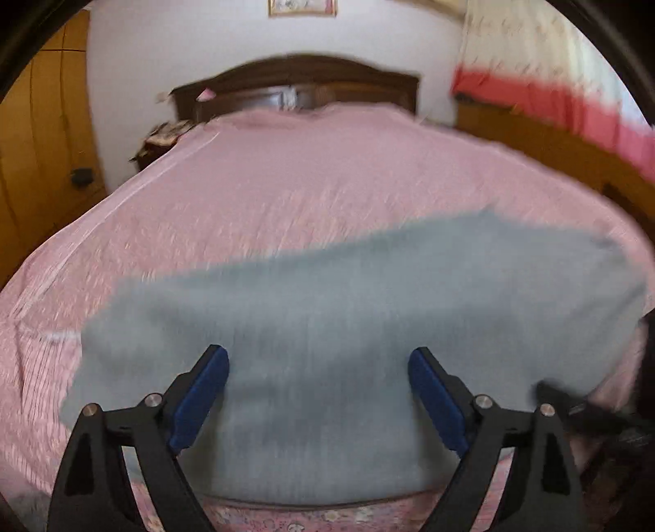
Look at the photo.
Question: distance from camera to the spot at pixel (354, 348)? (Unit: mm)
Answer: about 131 mm

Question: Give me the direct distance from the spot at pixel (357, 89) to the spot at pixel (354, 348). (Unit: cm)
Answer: about 247.7 cm

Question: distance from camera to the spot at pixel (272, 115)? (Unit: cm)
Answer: about 145.8 cm

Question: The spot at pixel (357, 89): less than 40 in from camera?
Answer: no

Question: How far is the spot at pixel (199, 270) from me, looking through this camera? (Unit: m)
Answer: about 0.192 m

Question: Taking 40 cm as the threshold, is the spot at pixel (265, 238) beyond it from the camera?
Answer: no

